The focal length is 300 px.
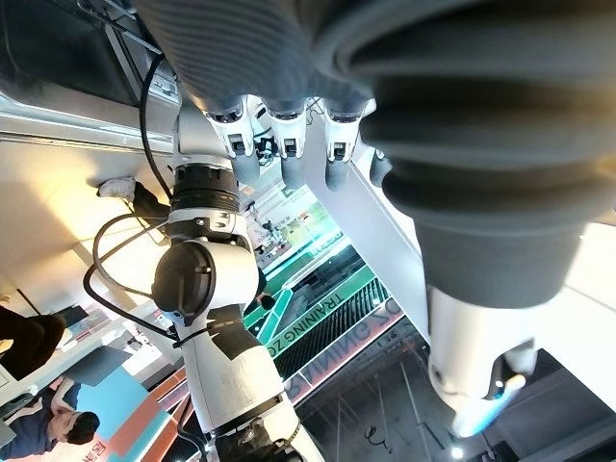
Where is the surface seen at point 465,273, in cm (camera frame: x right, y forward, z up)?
(3.8, 7.4, -0.5)

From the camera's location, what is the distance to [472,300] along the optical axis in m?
0.08

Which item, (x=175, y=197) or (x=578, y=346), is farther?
(x=578, y=346)

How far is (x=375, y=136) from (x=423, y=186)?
0.01 metres

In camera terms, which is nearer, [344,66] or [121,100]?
[344,66]

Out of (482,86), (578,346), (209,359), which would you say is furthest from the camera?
(578,346)

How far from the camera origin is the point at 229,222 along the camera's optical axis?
0.29 meters

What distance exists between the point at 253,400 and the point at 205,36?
0.788 feet

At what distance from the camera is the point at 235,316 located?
0.27 m

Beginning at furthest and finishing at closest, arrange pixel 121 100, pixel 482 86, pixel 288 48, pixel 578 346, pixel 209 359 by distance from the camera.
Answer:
pixel 578 346 → pixel 121 100 → pixel 209 359 → pixel 288 48 → pixel 482 86

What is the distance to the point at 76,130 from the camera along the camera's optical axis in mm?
316

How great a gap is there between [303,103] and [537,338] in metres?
0.11

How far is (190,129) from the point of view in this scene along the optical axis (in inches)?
11.42

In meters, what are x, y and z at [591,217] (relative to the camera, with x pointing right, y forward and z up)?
(0.053, 0.057, 0.007)

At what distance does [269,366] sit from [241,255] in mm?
101

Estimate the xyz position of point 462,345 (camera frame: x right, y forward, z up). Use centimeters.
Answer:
(4.4, 9.0, -2.7)

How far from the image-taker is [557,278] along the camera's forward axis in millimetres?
71

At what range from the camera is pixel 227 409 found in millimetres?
237

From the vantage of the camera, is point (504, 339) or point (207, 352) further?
point (207, 352)

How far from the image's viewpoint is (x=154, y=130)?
0.45 metres

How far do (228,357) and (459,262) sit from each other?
0.22 meters

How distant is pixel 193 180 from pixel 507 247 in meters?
0.28

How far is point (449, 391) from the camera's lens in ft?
0.35
